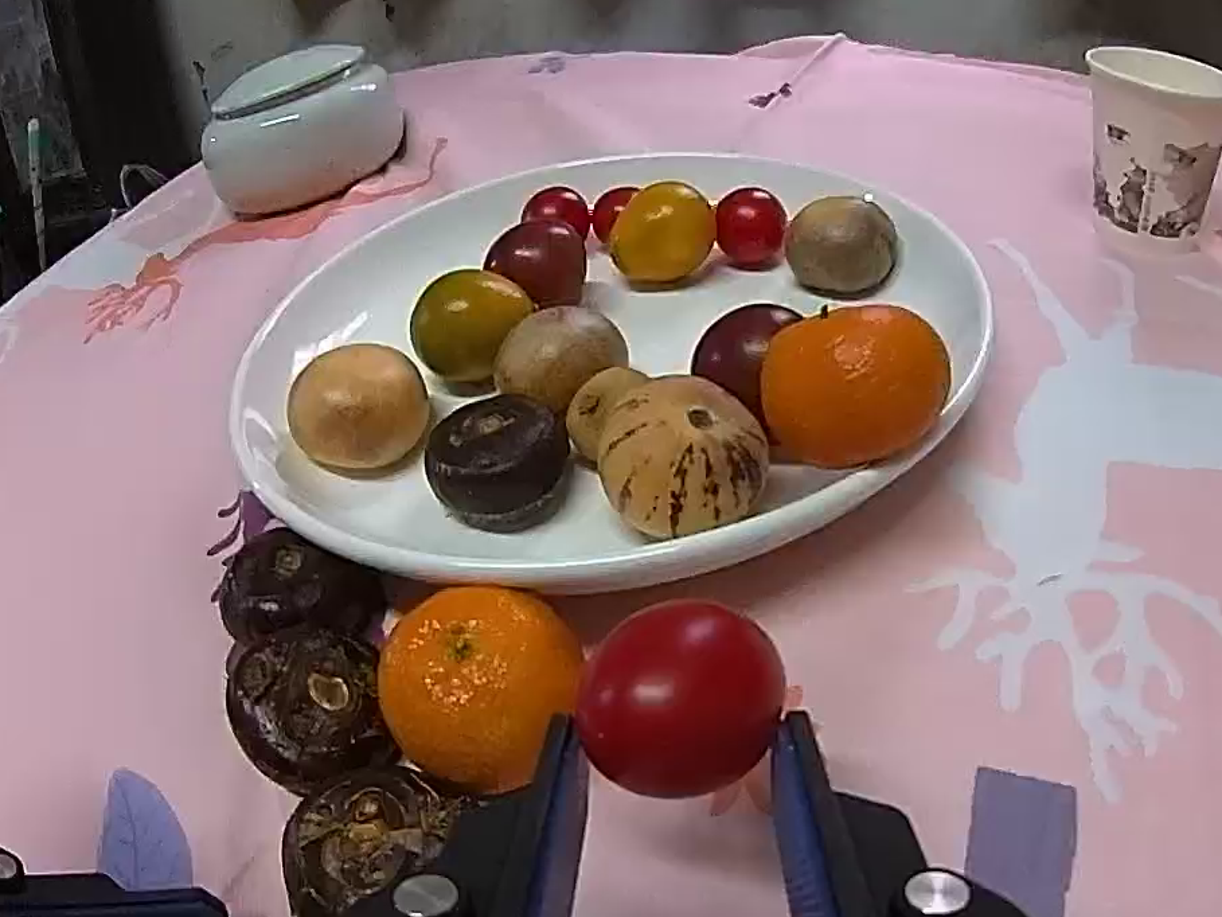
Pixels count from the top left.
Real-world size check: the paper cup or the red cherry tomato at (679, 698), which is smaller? red cherry tomato
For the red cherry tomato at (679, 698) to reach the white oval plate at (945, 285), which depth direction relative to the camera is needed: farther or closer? farther
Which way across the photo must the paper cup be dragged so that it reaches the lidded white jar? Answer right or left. left
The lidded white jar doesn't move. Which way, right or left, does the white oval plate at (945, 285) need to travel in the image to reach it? left
